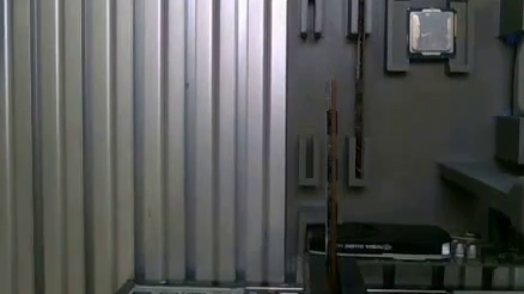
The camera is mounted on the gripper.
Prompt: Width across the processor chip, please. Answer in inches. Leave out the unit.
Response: 1.3

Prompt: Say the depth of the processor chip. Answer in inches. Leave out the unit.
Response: 13.5

